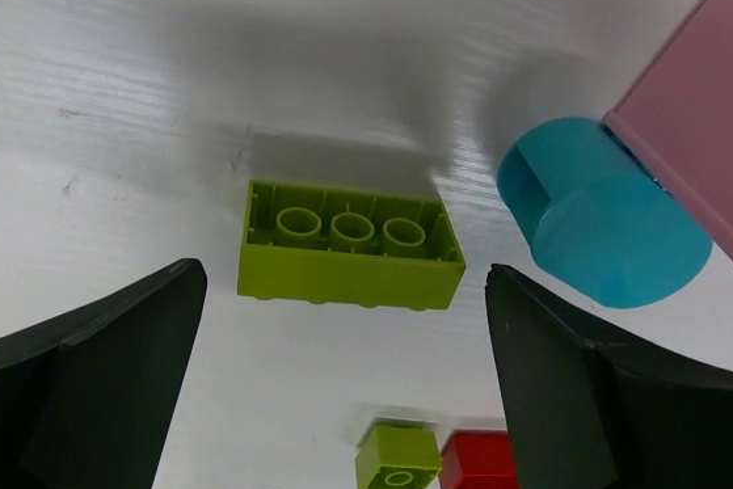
Considering only the image's vertical axis, the way the small lime green brick at [399, 460] lies from the long lime green brick at [316, 244] is down.
Horizontal move in the image needed to bring the small lime green brick at [399, 460] to the narrow pink bin at [698, 118]: right.
toward the long lime green brick at [316, 244], the camera-relative depth direction for the small lime green brick at [399, 460]: closer
Sliding the narrow pink bin at [698, 118] over to the small lime green brick at [399, 460] would move it in the image in this vertical direction: down.
If the robot picked up the narrow pink bin at [698, 118], it would carry it to the long lime green brick at [316, 244] by moving it to the left in the frame.
toward the small lime green brick at [399, 460], the camera-relative depth direction for the narrow pink bin at [698, 118]: farther
